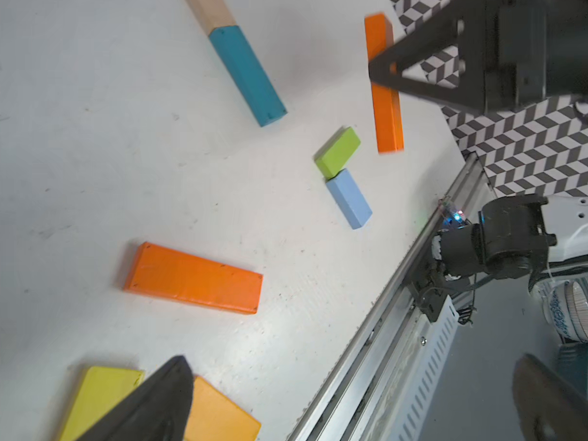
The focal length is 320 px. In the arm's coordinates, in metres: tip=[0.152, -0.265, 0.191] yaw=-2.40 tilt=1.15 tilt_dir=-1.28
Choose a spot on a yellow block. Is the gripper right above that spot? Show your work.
Yellow block: at (109, 384)
Going straight down, the gripper lands at: (147, 362)
Offset right in the image ~ -0.020 m
Offset up in the image ~ -0.009 m
Image right, in the arm's axes = (cos(yaw), sin(yaw)) = (cos(-2.40), sin(-2.40)) = (-0.737, -0.675)
Image up, in the arm's axes = (-sin(yaw), cos(yaw)) = (0.675, -0.737)
Move = offset right * image right + offset up * image up = -0.020 * (-0.737, -0.675) + (-0.009) * (0.675, -0.737) = (0.009, 0.020) m
Goal = tip + move = (0.152, -0.265) + (0.009, 0.020) = (0.161, -0.245) m
Distance to move = sqrt(0.009**2 + 0.020**2) = 0.022 m
Lined up (within 0.02 m)? 0.022 >= 0.02, so no
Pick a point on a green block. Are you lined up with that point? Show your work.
Green block: at (331, 160)
Going straight down, the gripper lands at: (147, 362)
Offset right in the image ~ 0.141 m
Offset up in the image ~ 0.189 m
Image right, in the arm's axes = (cos(yaw), sin(yaw)) = (cos(-2.40), sin(-2.40)) = (-0.737, -0.675)
Image up, in the arm's axes = (-sin(yaw), cos(yaw)) = (0.675, -0.737)
Move = offset right * image right + offset up * image up = 0.141 * (-0.737, -0.675) + 0.189 * (0.675, -0.737) = (0.024, -0.234) m
Goal = tip + move = (0.152, -0.265) + (0.024, -0.234) = (0.176, -0.499) m
Distance to move = sqrt(0.024**2 + (-0.234)**2) = 0.235 m
Lined up (within 0.02 m)? 0.235 >= 0.02, so no
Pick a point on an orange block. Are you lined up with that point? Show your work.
Orange block: at (173, 275)
Going straight down, the gripper lands at: (147, 362)
Offset right in the image ~ 0.001 m
Offset up in the image ~ 0.050 m
Image right, in the arm's axes = (cos(yaw), sin(yaw)) = (cos(-2.40), sin(-2.40)) = (-0.737, -0.675)
Image up, in the arm's axes = (-sin(yaw), cos(yaw)) = (0.675, -0.737)
Move = offset right * image right + offset up * image up = 0.001 * (-0.737, -0.675) + 0.050 * (0.675, -0.737) = (0.033, -0.038) m
Goal = tip + move = (0.152, -0.265) + (0.033, -0.038) = (0.185, -0.303) m
Distance to move = sqrt(0.033**2 + (-0.038)**2) = 0.050 m
Lined up (within 0.02 m)? 0.050 >= 0.02, so no
